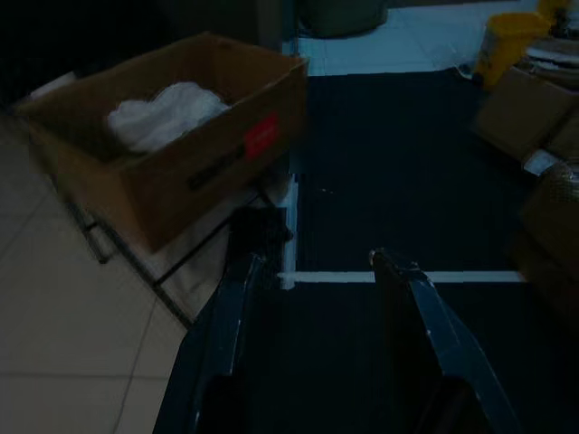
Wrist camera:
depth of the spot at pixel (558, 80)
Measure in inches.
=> About 44.7 in
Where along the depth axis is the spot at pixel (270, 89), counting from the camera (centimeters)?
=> About 68.9 cm
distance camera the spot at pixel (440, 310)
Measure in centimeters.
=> About 7.7 cm
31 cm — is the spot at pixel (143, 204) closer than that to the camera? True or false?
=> False
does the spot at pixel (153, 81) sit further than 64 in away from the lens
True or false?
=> False
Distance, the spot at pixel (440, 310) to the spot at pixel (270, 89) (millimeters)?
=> About 666 mm
